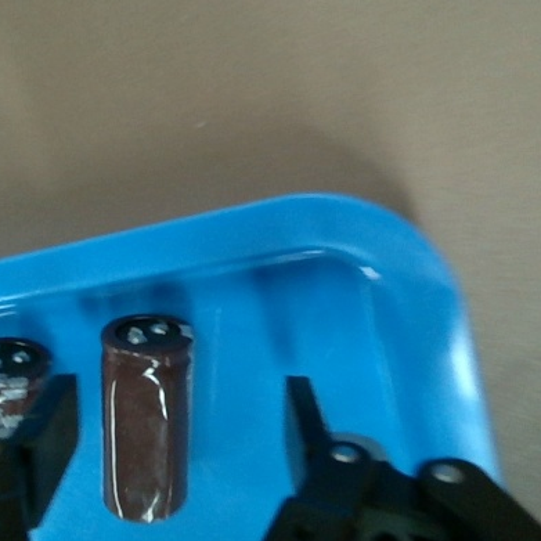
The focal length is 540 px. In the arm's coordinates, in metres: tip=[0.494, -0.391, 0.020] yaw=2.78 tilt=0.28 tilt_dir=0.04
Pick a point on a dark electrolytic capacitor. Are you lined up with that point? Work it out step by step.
Dark electrolytic capacitor: at (145, 356)
Spot straight below the gripper: (179, 418)
Error right in the image ≈ -0.008 m
Error up in the image ≈ 0.024 m
Image right, in the arm's axes = (cos(yaw), sin(yaw)) = (cos(2.78), sin(2.78)) = (-0.935, 0.354)
Image up, in the arm's axes = (-sin(yaw), cos(yaw)) = (-0.354, -0.935)
Move = error right · image right + error up · image up = -0.008 · (-0.935, 0.354) + 0.024 · (-0.354, -0.935) = (-0.001, -0.025) m
Goal = tip + move = (0.494, -0.391) + (-0.001, -0.025) = (0.493, -0.416) m
Length of the move = √((-0.001)² + (-0.025)²) = 0.025 m
Lined up (within 0.02 m)? 0.025 ≥ 0.02, so no
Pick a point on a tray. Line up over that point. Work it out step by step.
Tray: at (317, 287)
Spot straight below the gripper: (179, 418)
Error right in the image ≈ 0.039 m
Error up in the image ≈ 0.038 m
Image right, in the arm's axes = (cos(yaw), sin(yaw)) = (cos(2.78), sin(2.78)) = (-0.935, 0.354)
Image up, in the arm's axes = (-sin(yaw), cos(yaw)) = (-0.354, -0.935)
Move = error right · image right + error up · image up = 0.039 · (-0.935, 0.354) + 0.038 · (-0.354, -0.935) = (-0.050, -0.022) m
Goal = tip + move = (0.494, -0.391) + (-0.050, -0.022) = (0.444, -0.413) m
Length of the move = √((-0.050)² + (-0.022)²) = 0.055 m
Already lined up (within 0.02 m)? 0.055 ≥ 0.02, so no
